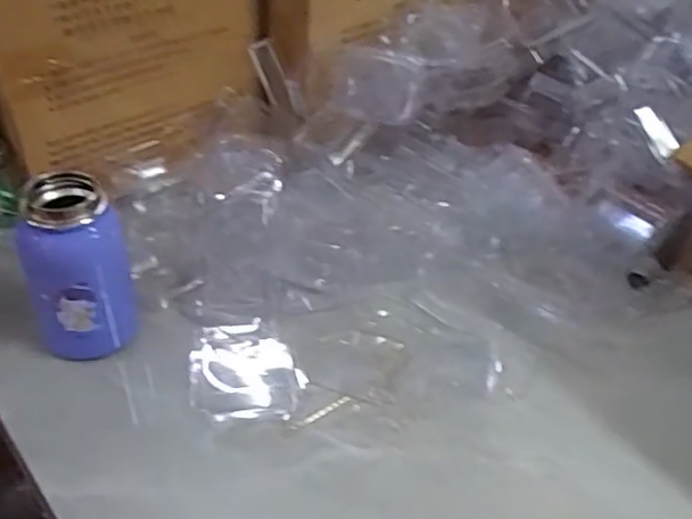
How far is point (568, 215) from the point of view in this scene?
2.440 feet

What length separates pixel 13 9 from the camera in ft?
1.881

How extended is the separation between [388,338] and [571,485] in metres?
0.192

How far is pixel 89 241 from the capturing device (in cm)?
50.4

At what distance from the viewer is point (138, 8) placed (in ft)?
2.128

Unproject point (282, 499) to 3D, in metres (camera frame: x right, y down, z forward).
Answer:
(-0.043, 0.163, 0.469)

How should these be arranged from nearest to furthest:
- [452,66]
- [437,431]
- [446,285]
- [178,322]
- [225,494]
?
[225,494] → [437,431] → [178,322] → [446,285] → [452,66]

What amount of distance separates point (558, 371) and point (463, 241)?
0.177 m

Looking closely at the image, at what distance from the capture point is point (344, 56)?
74.9 centimetres

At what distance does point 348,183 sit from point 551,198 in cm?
22.4

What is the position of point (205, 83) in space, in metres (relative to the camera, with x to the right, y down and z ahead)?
(-0.149, -0.187, 0.725)

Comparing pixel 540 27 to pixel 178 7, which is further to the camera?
pixel 540 27

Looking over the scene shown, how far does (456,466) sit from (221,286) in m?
0.263

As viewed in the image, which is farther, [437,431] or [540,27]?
[540,27]

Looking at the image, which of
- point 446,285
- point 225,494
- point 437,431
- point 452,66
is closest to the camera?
point 225,494

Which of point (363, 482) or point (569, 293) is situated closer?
point (363, 482)

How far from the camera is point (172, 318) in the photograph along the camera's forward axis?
1.998 ft

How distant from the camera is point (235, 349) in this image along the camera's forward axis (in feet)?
1.914

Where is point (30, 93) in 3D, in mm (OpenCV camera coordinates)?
(-288, -151, 625)

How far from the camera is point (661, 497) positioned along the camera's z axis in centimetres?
49.4

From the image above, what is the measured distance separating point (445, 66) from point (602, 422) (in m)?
0.418

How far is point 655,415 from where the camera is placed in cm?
55.1

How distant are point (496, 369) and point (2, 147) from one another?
50.0 cm
